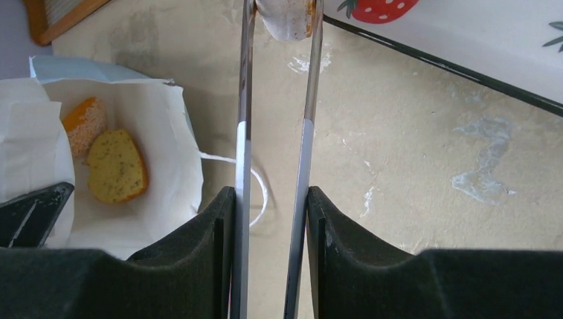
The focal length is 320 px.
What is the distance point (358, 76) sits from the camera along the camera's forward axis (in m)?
0.26

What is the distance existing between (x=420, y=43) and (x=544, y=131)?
94mm

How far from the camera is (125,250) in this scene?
404 millimetres

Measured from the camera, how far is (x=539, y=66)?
0.19 metres

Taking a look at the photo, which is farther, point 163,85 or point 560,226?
point 163,85

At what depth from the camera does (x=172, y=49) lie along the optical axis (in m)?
0.41

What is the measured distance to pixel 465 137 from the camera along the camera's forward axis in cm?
22.1

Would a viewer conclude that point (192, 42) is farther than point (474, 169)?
Yes

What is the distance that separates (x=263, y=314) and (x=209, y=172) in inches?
6.91

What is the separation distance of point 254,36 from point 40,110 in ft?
0.70

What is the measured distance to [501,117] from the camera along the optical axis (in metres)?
0.21

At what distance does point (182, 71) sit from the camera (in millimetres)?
398

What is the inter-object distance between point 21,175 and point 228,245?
296 mm

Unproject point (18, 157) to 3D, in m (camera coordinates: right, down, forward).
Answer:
(-0.244, -0.002, 0.289)

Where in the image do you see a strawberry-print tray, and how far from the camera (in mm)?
[474,31], 206 mm

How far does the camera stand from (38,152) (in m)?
0.30

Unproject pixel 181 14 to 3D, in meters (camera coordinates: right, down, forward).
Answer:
(-0.123, -0.177, 0.387)

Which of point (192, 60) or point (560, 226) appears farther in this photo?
point (192, 60)
